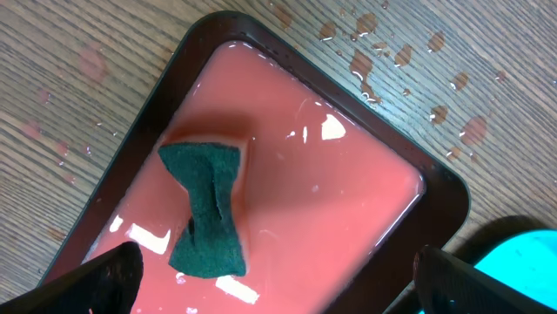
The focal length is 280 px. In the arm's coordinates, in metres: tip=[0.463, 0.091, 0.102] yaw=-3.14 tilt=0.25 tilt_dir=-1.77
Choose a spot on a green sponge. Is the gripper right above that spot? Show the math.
Green sponge: at (202, 164)
Going straight down, the gripper lands at: (270, 175)
Gap right in the image ≈ -0.040 m
Gap up in the image ≈ 0.015 m
Image right, in the arm's axes = (cos(yaw), sin(yaw)) = (cos(-3.14), sin(-3.14)) = (-1.000, -0.002)
Image up, in the arm's axes = (-sin(yaw), cos(yaw)) = (0.002, -1.000)
Move = gap right · image right + gap up · image up = -0.040 · (-1.000, -0.002) + 0.015 · (0.002, -1.000) = (0.040, -0.015) m
Target = tip + move = (0.463, 0.091) + (0.040, -0.015) = (0.503, 0.076) m
Distance to move = √(0.040² + (-0.015)²) = 0.043 m
Lined up (within 0.02 m)? 0.043 ≥ 0.02, so no
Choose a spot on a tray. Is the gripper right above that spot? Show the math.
Tray: at (430, 223)
Going straight down, the gripper lands at: (270, 175)
Gap right in the image ≈ 0.105 m
Gap up in the image ≈ -0.026 m
Image right, in the arm's axes = (cos(yaw), sin(yaw)) = (cos(-3.14), sin(-3.14)) = (-1.000, -0.002)
Image up, in the arm's axes = (-sin(yaw), cos(yaw)) = (0.002, -1.000)
Move = gap right · image right + gap up · image up = 0.105 · (-1.000, -0.002) + (-0.026) · (0.002, -1.000) = (-0.105, 0.026) m
Target = tip + move = (0.463, 0.091) + (-0.105, 0.026) = (0.358, 0.117) m
Distance to move = √((-0.105)² + 0.026²) = 0.108 m
Lined up (within 0.02 m)? 0.108 ≥ 0.02, so no
